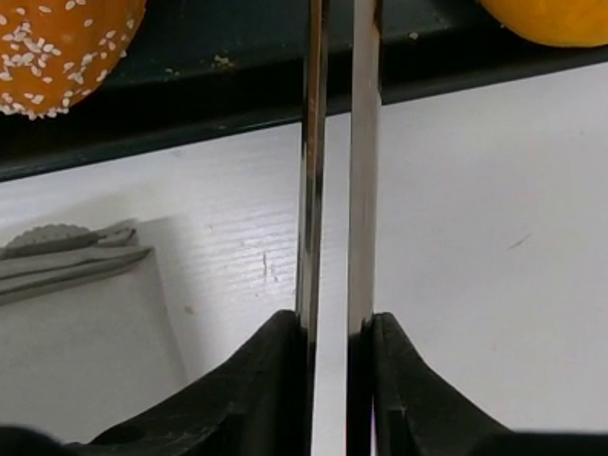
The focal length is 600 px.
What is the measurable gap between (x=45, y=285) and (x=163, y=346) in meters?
0.042

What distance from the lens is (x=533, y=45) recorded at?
8.63 inches

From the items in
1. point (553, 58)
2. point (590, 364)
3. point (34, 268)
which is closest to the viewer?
point (34, 268)

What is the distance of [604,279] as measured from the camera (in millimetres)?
310

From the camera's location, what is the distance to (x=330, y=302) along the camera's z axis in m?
0.256

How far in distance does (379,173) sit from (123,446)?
0.598ft

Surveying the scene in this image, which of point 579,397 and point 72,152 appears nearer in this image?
point 72,152

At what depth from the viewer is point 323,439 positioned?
11.31 inches

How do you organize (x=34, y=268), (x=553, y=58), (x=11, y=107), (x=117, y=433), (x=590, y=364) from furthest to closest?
(x=590, y=364)
(x=553, y=58)
(x=34, y=268)
(x=11, y=107)
(x=117, y=433)

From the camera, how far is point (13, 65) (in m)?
0.142

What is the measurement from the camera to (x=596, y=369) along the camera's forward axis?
1.118 feet

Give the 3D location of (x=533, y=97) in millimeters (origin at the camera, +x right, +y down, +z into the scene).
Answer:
(97, -55, 247)

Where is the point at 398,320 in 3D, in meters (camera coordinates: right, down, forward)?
(0.044, 0.043, 0.273)

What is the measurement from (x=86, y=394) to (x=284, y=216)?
0.305 ft

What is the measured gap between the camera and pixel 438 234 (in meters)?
0.260

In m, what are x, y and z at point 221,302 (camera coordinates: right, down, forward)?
(-0.032, 0.029, 0.238)

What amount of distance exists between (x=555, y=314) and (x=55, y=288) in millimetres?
242

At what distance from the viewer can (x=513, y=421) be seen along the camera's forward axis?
333 millimetres

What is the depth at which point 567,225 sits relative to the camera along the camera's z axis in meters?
0.284

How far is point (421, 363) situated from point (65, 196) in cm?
14.3

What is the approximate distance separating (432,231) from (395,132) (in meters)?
0.051

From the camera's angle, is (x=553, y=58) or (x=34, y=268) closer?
(x=34, y=268)

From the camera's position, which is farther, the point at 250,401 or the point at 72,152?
the point at 72,152
